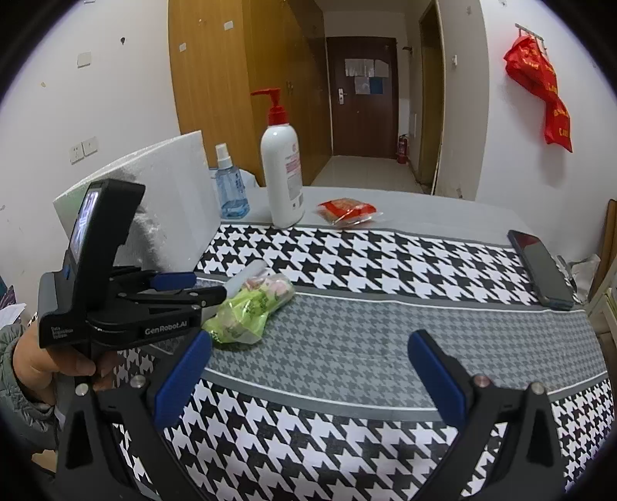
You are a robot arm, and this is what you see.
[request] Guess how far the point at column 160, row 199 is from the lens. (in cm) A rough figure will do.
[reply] 21 cm
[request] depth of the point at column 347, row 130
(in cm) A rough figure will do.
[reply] 323 cm
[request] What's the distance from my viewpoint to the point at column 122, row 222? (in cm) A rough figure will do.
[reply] 10 cm
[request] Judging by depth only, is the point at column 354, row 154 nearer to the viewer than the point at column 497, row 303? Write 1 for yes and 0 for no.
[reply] 0
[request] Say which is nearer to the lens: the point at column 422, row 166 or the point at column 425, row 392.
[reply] The point at column 425, row 392
